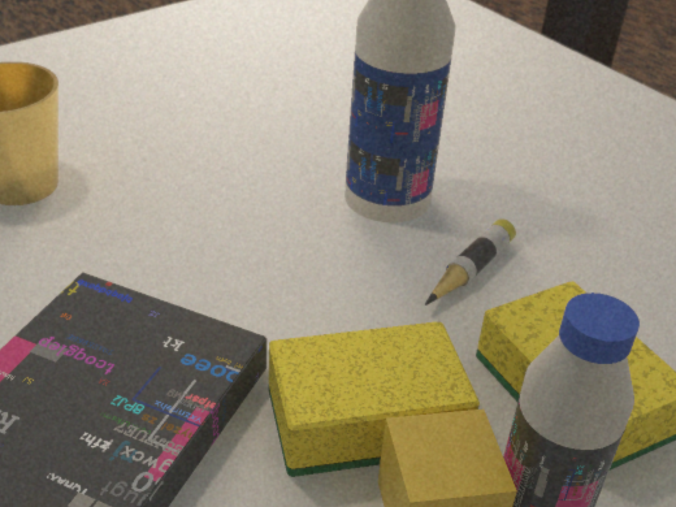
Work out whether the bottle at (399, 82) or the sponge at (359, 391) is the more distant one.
the bottle
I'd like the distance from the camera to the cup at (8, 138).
about 23.9 inches
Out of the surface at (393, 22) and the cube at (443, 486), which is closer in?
the cube at (443, 486)
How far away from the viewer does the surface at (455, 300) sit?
about 23.3 inches
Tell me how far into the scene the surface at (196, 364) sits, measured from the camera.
about 19.6 inches
